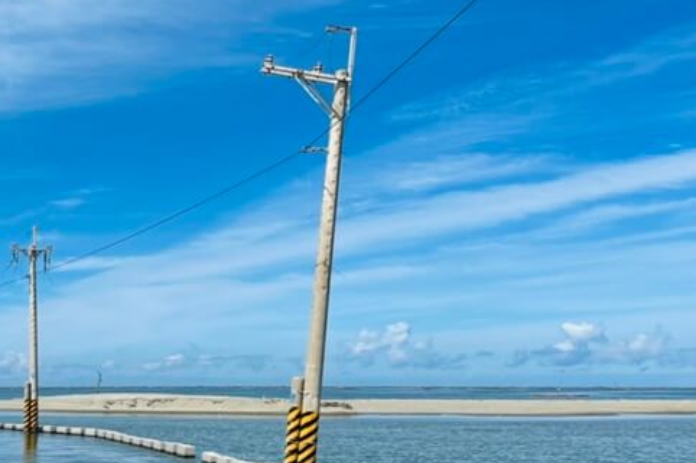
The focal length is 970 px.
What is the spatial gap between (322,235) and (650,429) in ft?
178

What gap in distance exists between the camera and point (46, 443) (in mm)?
48914

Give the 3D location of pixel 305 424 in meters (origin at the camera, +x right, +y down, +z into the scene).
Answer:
(-1.15, 5.25, 26.07)

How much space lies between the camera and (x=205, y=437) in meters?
58.8

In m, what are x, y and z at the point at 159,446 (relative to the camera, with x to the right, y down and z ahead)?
(-8.73, 10.04, 44.04)

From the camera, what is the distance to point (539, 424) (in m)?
78.9

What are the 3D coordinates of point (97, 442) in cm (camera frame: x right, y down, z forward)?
(-1355, 1147, 5097)

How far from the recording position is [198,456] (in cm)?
4158

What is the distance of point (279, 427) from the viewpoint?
7285cm

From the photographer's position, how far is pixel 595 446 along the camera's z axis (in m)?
52.8

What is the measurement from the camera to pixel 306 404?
2581 centimetres

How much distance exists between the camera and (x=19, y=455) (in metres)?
41.4

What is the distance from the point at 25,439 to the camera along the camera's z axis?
1987 inches
